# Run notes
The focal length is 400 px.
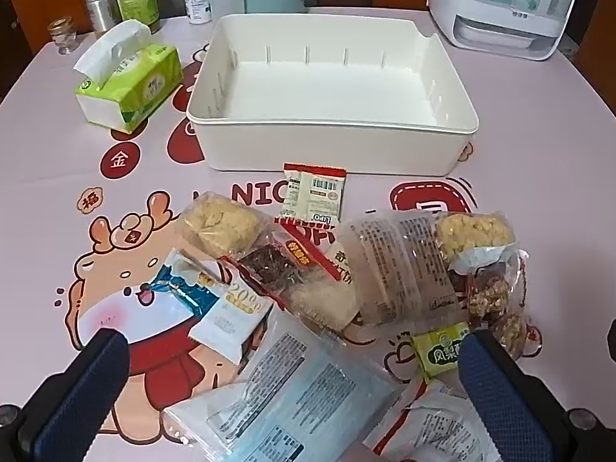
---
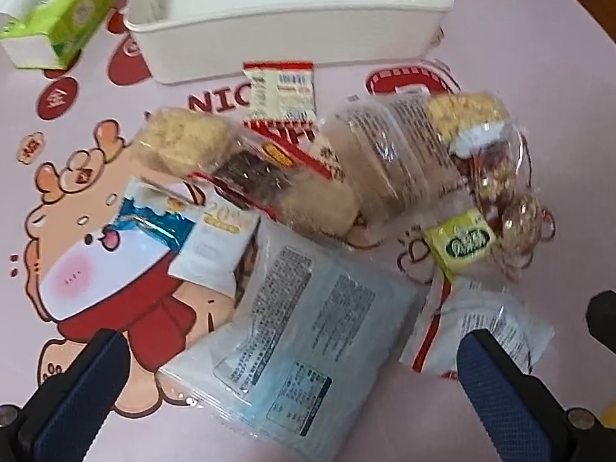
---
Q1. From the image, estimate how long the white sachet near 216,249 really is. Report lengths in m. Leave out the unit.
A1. 0.067

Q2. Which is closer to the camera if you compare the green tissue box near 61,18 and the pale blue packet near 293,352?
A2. pale blue packet

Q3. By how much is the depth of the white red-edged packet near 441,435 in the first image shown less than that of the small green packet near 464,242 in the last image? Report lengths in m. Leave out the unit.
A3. 0.049

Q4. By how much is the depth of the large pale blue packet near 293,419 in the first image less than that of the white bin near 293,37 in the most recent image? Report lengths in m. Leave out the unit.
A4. 0.067

